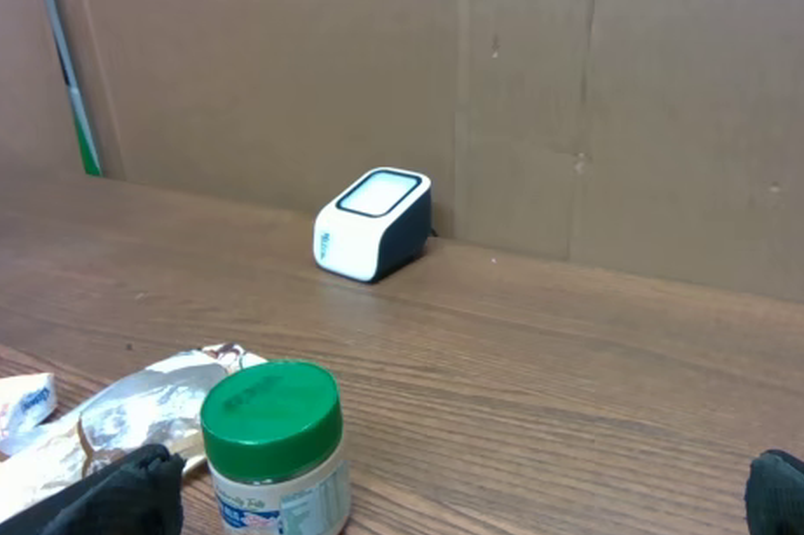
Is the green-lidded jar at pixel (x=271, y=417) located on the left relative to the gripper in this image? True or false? true
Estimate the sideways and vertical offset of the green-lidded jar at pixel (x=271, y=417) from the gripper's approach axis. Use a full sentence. Move the gripper 4 inches to the left and 4 inches down.
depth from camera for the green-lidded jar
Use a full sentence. Measured from the camera, the green-lidded jar is 10 inches away.
